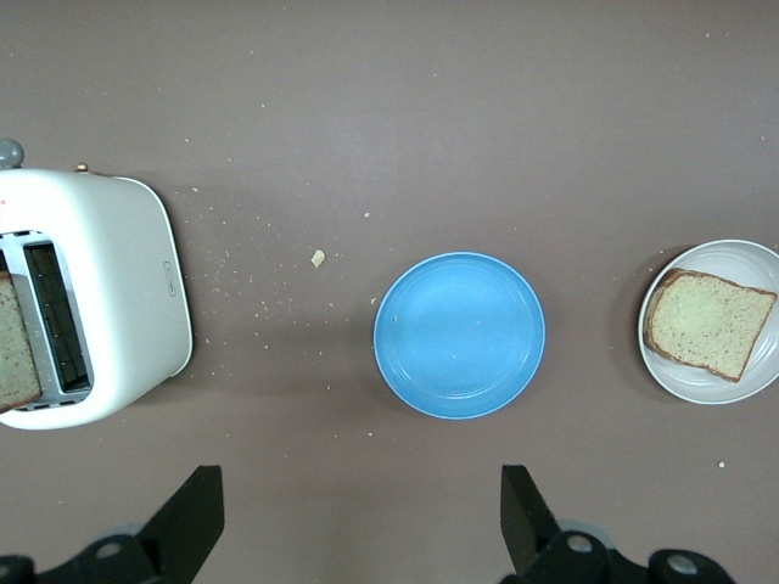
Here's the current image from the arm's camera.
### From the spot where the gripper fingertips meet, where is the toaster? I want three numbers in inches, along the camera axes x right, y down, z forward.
[-9.5, -4.1, 8.7]

